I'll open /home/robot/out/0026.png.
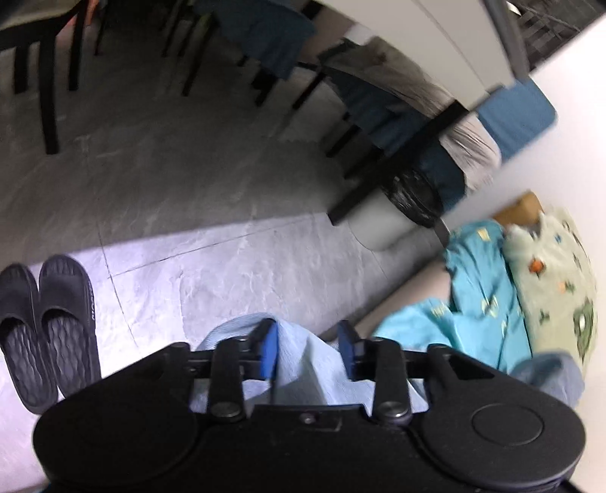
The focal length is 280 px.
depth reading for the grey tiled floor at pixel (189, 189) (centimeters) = 63.8
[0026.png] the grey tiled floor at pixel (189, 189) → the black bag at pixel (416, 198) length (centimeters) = 60.0
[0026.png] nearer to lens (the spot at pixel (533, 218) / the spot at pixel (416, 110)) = spot at pixel (416, 110)
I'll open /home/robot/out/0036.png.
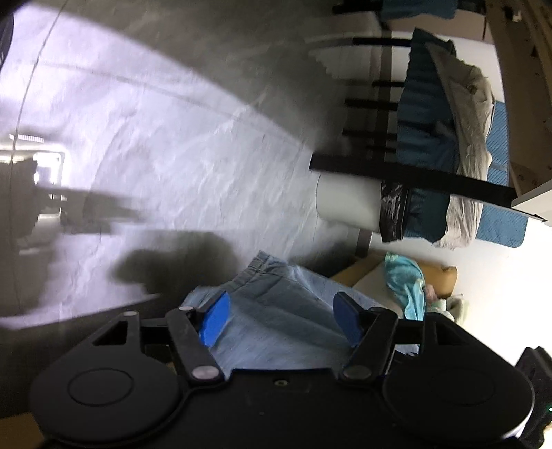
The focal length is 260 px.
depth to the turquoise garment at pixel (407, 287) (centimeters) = 55.9
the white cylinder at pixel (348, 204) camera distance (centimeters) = 68.7
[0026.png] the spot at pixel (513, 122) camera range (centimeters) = 80.0
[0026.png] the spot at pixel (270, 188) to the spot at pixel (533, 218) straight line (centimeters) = 98.2
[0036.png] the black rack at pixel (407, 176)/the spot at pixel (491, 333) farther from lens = spot at pixel (491, 333)
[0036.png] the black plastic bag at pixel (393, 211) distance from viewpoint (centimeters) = 61.4
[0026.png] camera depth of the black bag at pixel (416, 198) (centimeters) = 72.7
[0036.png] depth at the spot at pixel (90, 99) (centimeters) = 19.9
